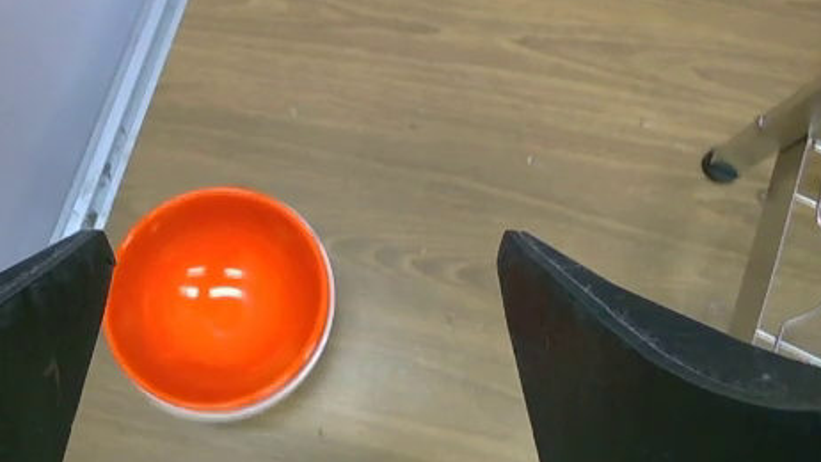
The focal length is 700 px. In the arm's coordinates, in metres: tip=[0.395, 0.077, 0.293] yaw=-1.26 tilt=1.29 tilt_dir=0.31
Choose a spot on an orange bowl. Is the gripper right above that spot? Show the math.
Orange bowl: at (223, 288)
Where the gripper would land: (323, 386)
Gap right in the image ≈ -0.053 m
Gap up in the image ≈ 0.045 m
Image right, in the arm's axes = (cos(yaw), sin(yaw)) = (cos(-1.26), sin(-1.26)) = (0.306, -0.952)
Image up, in the arm's axes = (-sin(yaw), cos(yaw)) = (0.952, 0.306)
Move = gap right × image right + gap up × image up = -0.053 × (0.306, -0.952) + 0.045 × (0.952, 0.306) = (0.027, 0.064) m
Target = tip + move = (0.395, 0.077) + (0.027, 0.064) = (0.422, 0.141) m
Length of the move = √(0.027² + 0.064²) = 0.069 m
Lined up (within 0.02 m)? 0.069 ≥ 0.02, so no
